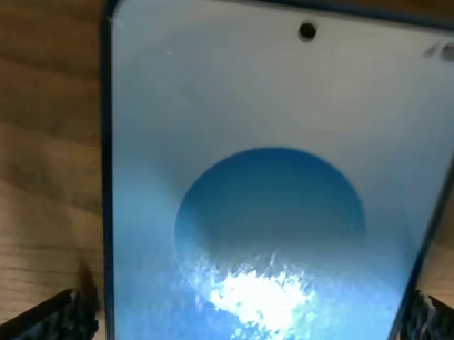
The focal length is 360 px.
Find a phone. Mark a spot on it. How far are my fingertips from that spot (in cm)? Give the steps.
Where the fingertips would meet: pixel (246, 314), depth ≈ 9.5 cm
Phone: pixel (290, 108), depth ≈ 7.6 cm
Forward = object depth - fingertip depth = 7.6 - 9.5 = -1.9 cm
Right of the fingertips ≈ 0.9 cm
Down from the fingertips ≈ -5.0 cm
Distance = √(forward² + right² + down²) = √((-1.9)² + 0.9² + (-5.0)²) = 5.4 cm
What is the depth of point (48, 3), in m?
0.07
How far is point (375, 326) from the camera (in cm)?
9.7
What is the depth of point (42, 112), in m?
0.08
